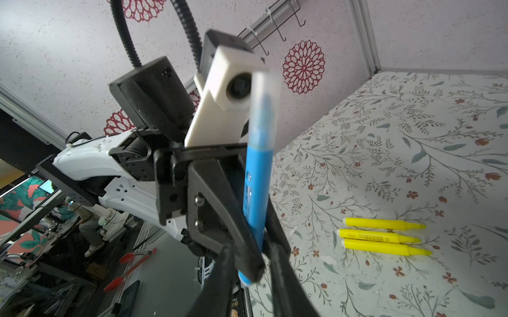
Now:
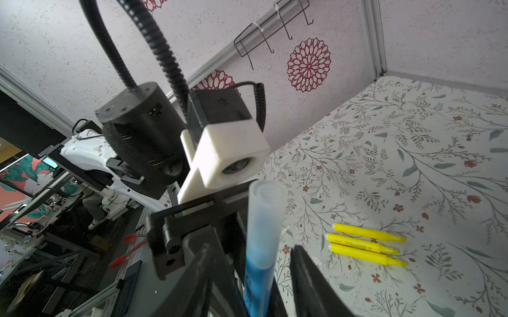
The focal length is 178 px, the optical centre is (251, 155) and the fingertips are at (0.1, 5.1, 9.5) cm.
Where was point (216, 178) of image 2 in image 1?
[223, 93]
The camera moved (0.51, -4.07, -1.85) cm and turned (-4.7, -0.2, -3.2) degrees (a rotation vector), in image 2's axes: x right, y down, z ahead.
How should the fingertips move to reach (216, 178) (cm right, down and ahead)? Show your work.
In image 1: (223, 93)
Lens distortion: small
Corrected for the turn = (223, 93) rotated by (4.7, 0.2, 3.2) degrees = (227, 75)
Shift in y = 75 - 178 = -103 px
Pixels from centre = 75 - 155 = -80 px
Depth = (focal length * move down - pixels from centre * move ahead) / shift = (178 * (-4.07) - (-80) * (-1.85)) / (-103) = (-724.46 - 148) / (-103) = -872.46 / (-103) = 8.5 cm
Right of the camera = (x - centre x) * depth / focal length = (216 - 251) * 8.5 / 178 = -1.7 cm
Down from the camera = (y - centre y) * depth / focal length = (178 - 155) * 8.5 / 178 = 1.1 cm
From the fingertips = (right, down, depth) - fingertips = (-1.7, 1.1, 8.5) - (0.1, 5.1, 9.5) = (-1.8, -4.0, -1.0) cm
Would the fingertips close on that exact spot? no
